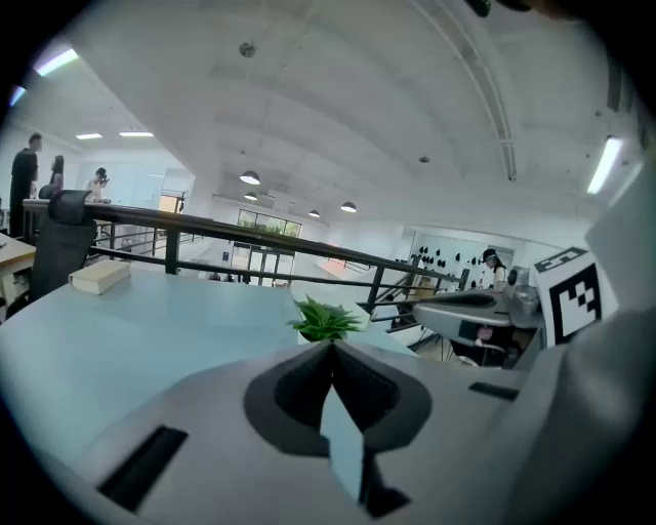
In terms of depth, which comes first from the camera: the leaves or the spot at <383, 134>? the leaves
